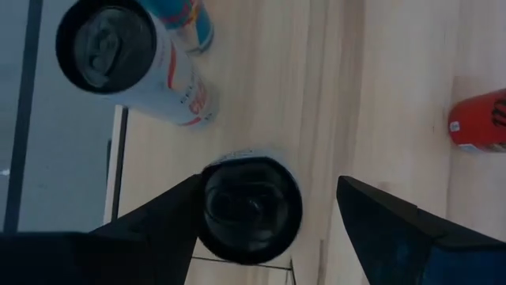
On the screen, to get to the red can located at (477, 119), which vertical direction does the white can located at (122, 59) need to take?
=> Down
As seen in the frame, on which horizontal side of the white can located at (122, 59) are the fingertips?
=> Right
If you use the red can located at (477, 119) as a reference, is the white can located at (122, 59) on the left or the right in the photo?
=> Left
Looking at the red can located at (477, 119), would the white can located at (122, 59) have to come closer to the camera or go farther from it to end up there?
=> Farther
